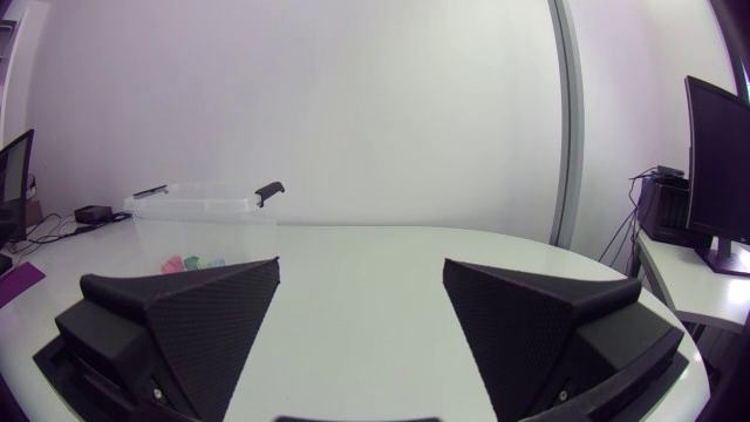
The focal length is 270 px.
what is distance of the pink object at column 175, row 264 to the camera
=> Roughly 37.6 cm from the viewpoint.
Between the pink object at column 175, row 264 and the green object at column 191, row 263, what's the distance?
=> It's about 4.6 cm.
